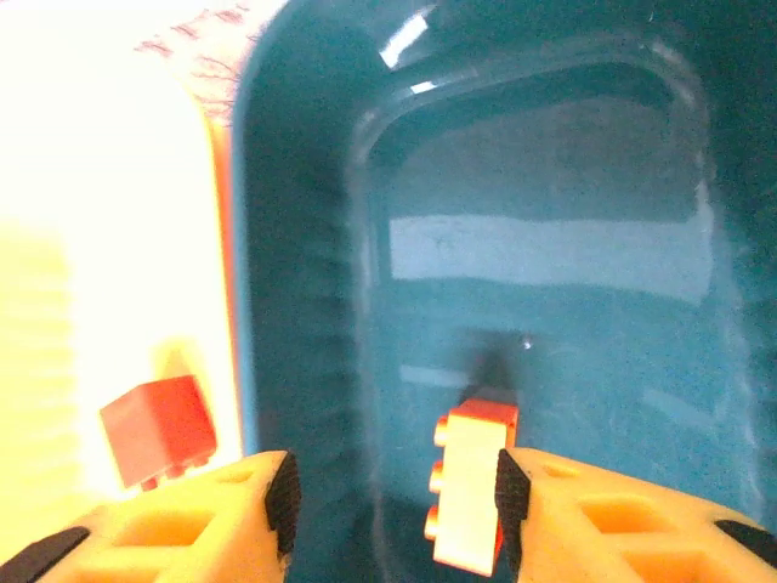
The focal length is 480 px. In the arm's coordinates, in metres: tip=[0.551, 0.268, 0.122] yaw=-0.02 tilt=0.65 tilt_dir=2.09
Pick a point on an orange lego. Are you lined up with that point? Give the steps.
Orange lego: pixel (471, 492)
Going straight down, the gripper lands at: (469, 419)
Gap right in the image ≈ 0.000 m
Gap up in the image ≈ -0.024 m
Image right, in the arm's axes = (cos(yaw), sin(yaw)) = (cos(-0.02), sin(-0.02)) = (1.000, -0.020)
Image up, in the arm's axes = (-sin(yaw), cos(yaw)) = (0.020, 1.000)
Move = gap right × image right + gap up × image up = 0.000 × (1.000, -0.020) + (-0.024) × (0.020, 1.000) = (0.000, -0.024) m
New position = tip + move = (0.551, 0.268) + (0.000, -0.024) = (0.551, 0.244) m
Length of the move = √(0.000² + (-0.024)²) = 0.024 m
Lined up (within 0.02 m)? 0.024 ≥ 0.02, so no
